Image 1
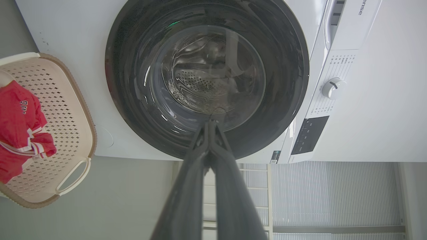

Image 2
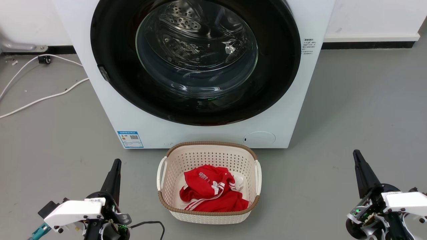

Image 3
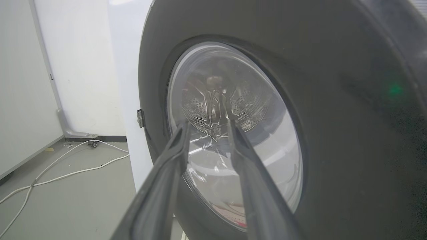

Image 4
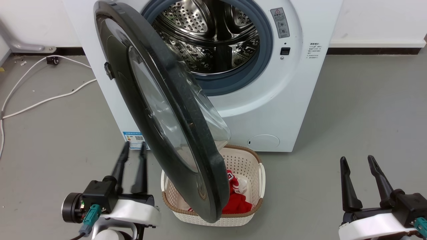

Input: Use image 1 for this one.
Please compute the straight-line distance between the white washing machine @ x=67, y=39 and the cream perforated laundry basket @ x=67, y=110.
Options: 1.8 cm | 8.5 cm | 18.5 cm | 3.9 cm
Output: 18.5 cm
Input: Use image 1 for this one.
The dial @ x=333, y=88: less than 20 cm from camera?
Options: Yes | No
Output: No
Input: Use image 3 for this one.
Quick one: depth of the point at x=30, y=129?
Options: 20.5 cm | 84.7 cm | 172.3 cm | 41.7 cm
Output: 84.7 cm
